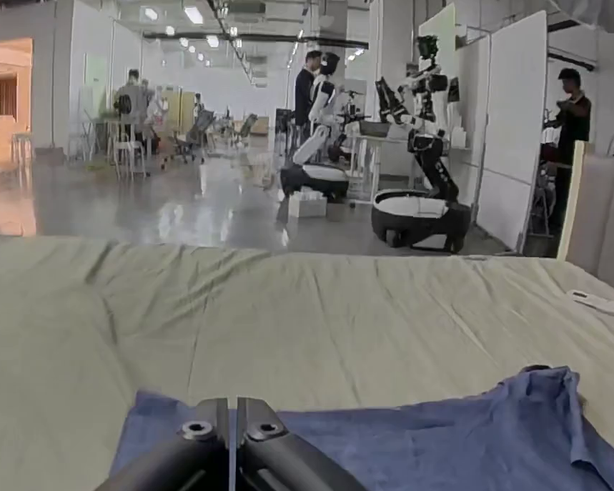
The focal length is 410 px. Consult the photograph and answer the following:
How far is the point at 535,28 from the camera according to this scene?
7.817 feet

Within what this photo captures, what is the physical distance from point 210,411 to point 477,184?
12.789 ft

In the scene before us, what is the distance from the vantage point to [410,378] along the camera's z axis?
0.572m

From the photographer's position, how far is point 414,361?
0.618 metres

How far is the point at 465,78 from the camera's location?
12.520ft

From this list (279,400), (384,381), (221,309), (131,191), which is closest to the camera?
(279,400)

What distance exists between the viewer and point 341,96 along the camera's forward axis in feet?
12.944

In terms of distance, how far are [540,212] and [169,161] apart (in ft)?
17.294

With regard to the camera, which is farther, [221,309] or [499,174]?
[499,174]

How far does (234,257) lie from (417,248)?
2.097 meters

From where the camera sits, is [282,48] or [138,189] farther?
[282,48]

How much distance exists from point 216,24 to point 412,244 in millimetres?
5994

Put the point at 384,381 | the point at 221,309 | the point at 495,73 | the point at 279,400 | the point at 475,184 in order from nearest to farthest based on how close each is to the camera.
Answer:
the point at 279,400, the point at 384,381, the point at 221,309, the point at 495,73, the point at 475,184

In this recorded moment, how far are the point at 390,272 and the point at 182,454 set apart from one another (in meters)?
0.942

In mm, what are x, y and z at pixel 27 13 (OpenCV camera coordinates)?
(-4766, -4136, 5202)

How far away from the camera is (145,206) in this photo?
3.616 meters

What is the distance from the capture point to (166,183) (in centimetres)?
473.2

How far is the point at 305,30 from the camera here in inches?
267.52

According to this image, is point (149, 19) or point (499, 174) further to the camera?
point (149, 19)

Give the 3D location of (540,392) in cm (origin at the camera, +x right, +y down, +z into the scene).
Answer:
(33.5, 20.4, 50.0)

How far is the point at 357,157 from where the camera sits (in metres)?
4.958

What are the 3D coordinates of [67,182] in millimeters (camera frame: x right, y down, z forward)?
(-2895, -761, 4326)

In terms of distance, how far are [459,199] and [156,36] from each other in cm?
584.1
